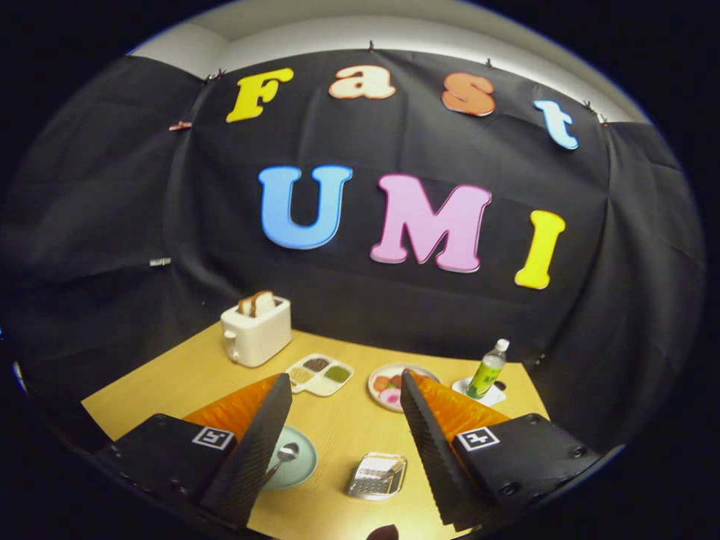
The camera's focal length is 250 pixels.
Operator: Between the spot at 211,220 and the spot at 531,250, which is at greater depth?
Robot: The spot at 211,220.
Operator: How far is the spot at 531,250 from the spot at 233,299 (cm)?
Robot: 116.2 centimeters.
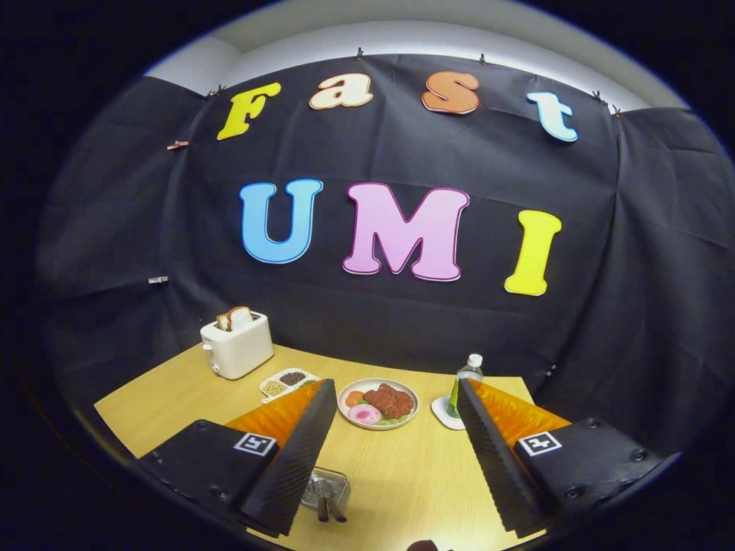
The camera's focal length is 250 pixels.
Operator: Between the spot at 233,317 and the spot at 397,422, which is at greater depth?
Robot: The spot at 233,317.
Operator: How far is the spot at 229,354 from the spot at 564,206 (cm)?
Robot: 112.3 centimeters.
